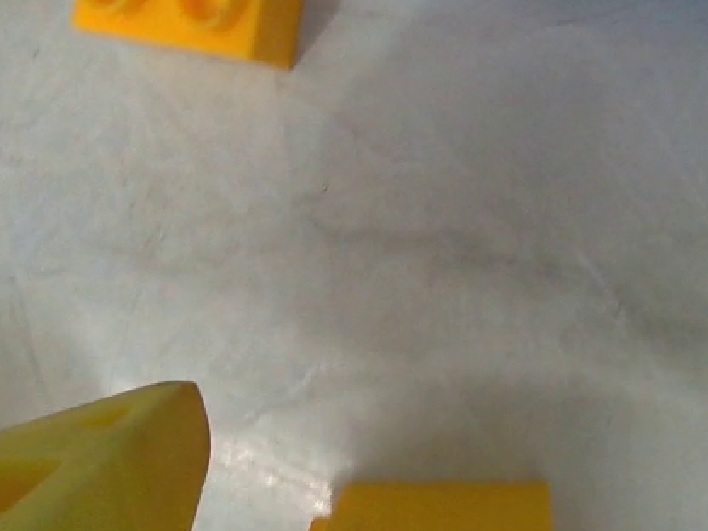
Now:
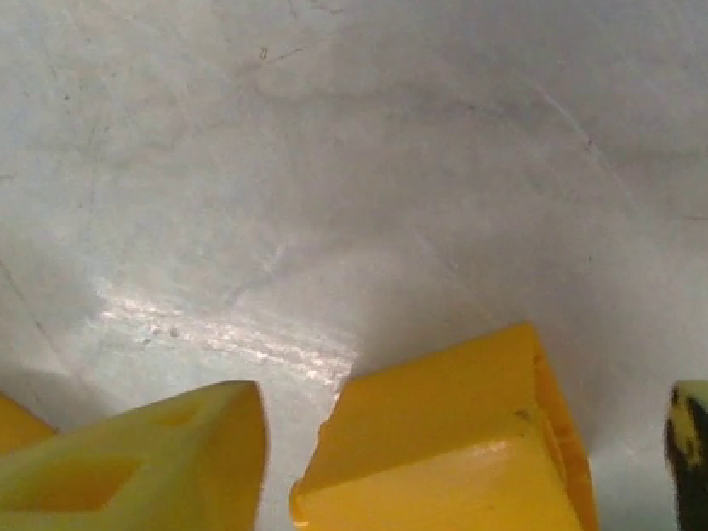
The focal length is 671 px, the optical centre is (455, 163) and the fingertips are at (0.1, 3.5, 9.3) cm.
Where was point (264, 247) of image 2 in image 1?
[294, 371]
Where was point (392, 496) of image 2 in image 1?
out of view
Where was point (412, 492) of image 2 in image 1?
out of view
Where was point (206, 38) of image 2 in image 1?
[273, 167]
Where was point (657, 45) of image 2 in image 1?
[690, 225]
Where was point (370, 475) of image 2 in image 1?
out of view
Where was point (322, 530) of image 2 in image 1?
out of view
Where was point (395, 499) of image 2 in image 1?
out of view
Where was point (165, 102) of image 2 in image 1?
[224, 220]
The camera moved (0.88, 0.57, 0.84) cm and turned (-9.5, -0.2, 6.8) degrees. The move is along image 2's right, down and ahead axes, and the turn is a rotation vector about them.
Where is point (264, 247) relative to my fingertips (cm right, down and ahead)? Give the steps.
Match in image 1: (294, 371)
Lens distortion: small
With the camera's turn undone = (294, 371) rotated by (9.5, 0.2, -6.8) degrees = (321, 271)
Disparity in x = 321 − 264 = 57 px
Pixels from centre = 321 − 455 = -134 px
Depth = (focal length × move right − pixels from centre × move ahead) ÷ disparity = (671 × 0.88 − (-134) × 0.84) ÷ 57 = (590.48 − (-112.56)) ÷ 57 = 703.04 ÷ 57 = 12.3 cm
Right of the camera = (x − centre x) × depth ÷ focal length = (264 − 455) × 12.3 ÷ 671 = -3.5 cm
Down from the camera = (y − centre y) × depth ÷ focal length = (247 − 163) × 12.3 ÷ 671 = 1.5 cm
From the fingertips = (right, down, depth) − fingertips = (-3.5, 1.5, 12.3) − (0.1, 3.5, 9.3) = (-3.6, -2.0, 3.0) cm
Between the fingers? no
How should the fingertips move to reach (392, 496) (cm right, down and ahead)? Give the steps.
Match in image 1: out of view, so can't triangulate
Depth ≈ 9.6 cm
Right of the camera = (x − centre x) × depth ÷ focal length = (392 − 455) × 9.6 ÷ 671 = -0.9 cm
Down from the camera = (y − centre y) × depth ÷ focal length = (496 − 163) × 9.6 ÷ 671 = 4.8 cm
From the fingertips = (right, down, depth) − fingertips = (-0.9, 4.8, 9.6) − (0.1, 3.5, 9.3) = (-1.0, 1.3, 0.3) cm
Between the fingers? maybe
